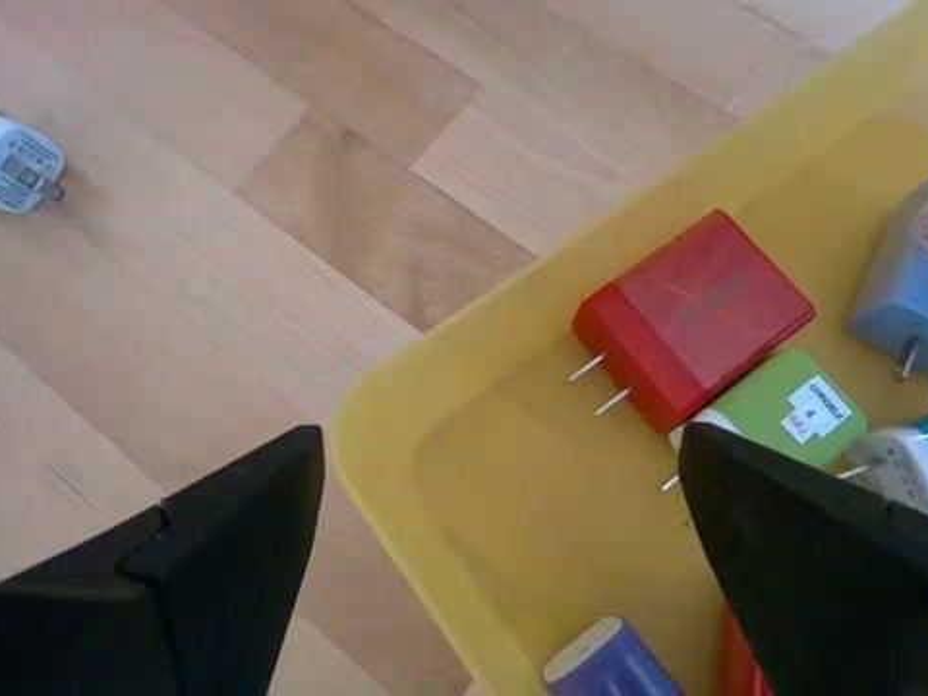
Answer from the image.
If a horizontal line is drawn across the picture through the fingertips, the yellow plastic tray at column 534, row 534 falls below it.
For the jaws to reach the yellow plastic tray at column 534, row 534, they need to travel 1 in to the right, 3 in down and 3 in forward.
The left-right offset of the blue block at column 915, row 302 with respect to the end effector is 5 in to the right.
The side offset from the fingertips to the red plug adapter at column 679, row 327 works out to 2 in to the right.
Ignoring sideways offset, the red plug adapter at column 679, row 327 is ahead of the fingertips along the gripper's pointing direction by 3 in.
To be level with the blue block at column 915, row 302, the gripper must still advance 3 in.
